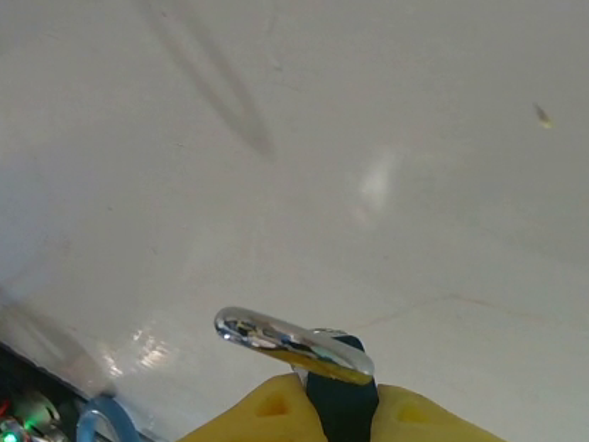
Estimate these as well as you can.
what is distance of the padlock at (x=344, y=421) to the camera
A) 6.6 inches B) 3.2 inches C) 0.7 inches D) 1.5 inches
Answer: B)
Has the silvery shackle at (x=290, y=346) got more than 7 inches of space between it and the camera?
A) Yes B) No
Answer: B)
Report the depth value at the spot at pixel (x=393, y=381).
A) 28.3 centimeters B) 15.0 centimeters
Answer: B)
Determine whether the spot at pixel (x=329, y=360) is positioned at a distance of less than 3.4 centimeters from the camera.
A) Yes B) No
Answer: B)
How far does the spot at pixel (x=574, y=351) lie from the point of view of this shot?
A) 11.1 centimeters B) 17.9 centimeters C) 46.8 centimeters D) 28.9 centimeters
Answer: A)
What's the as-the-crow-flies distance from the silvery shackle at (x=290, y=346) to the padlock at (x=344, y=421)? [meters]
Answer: 0.016 meters
